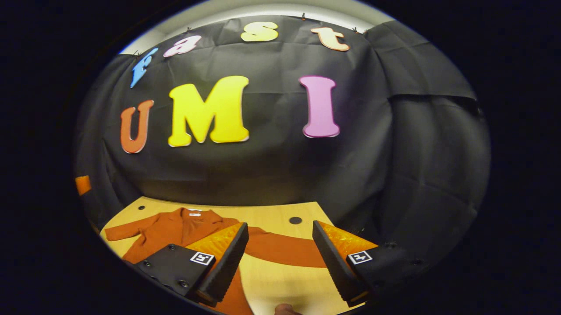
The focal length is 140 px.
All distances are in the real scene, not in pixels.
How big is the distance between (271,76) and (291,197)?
605 millimetres

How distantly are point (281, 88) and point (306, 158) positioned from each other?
1.105 feet

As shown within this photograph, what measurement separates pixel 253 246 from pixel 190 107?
60.8cm

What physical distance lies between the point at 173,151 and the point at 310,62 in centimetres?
74.4

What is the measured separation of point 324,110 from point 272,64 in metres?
0.318

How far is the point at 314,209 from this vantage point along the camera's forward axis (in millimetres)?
572

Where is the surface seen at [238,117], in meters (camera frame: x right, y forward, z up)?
(-0.158, 0.477, 0.180)

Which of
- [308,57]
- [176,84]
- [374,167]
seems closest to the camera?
[176,84]

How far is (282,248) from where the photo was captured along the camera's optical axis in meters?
0.349

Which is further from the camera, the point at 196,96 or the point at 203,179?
the point at 203,179

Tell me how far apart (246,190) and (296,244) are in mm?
334

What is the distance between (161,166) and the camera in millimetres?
476

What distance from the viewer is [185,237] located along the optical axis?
330 mm

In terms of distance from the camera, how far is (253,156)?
52.5cm

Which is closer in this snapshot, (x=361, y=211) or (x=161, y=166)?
(x=161, y=166)

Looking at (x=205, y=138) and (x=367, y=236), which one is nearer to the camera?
(x=205, y=138)

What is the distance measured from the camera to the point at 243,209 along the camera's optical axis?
1.920 ft

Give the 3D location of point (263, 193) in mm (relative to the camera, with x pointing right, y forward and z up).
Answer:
(-81, 604, -160)

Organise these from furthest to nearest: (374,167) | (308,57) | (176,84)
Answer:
(374,167), (308,57), (176,84)

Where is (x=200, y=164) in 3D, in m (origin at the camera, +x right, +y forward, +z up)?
(-0.325, 0.503, -0.017)

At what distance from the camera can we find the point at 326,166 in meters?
0.588

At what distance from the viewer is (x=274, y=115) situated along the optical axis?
1.625ft

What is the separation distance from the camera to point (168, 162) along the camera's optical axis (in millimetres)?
477
